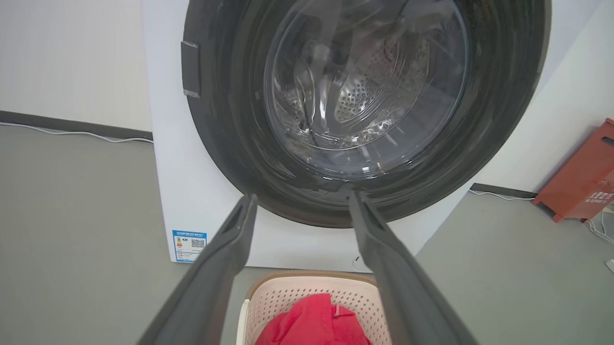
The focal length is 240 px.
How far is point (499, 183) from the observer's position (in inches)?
42.07

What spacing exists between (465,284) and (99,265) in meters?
0.973

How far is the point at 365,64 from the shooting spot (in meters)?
0.356

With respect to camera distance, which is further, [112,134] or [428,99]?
[112,134]

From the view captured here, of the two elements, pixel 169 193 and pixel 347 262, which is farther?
pixel 347 262

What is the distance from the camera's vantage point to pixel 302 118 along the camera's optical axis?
1.257ft

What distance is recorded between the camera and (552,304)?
67.2 centimetres

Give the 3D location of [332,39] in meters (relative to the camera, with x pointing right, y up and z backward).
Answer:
(0.037, 0.180, -0.325)

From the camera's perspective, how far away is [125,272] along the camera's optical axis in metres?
0.502

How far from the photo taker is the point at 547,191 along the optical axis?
1.074 m

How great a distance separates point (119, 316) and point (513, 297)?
1.032 metres

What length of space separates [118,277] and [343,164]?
0.543 meters

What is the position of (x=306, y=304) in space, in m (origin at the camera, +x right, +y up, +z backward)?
(0.002, -0.264, -0.437)

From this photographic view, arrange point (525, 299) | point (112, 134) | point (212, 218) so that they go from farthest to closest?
point (112, 134) → point (525, 299) → point (212, 218)

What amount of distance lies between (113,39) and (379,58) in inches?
35.04

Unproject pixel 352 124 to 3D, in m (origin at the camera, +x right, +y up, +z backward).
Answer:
(0.082, 0.073, -0.410)

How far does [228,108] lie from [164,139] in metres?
0.121

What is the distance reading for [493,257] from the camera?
0.791 metres

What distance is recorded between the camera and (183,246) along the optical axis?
1.600 ft

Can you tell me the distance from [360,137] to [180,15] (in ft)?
1.047

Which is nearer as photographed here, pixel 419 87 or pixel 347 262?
pixel 419 87

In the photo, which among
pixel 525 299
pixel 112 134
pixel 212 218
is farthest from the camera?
pixel 112 134

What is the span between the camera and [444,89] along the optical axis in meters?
0.364
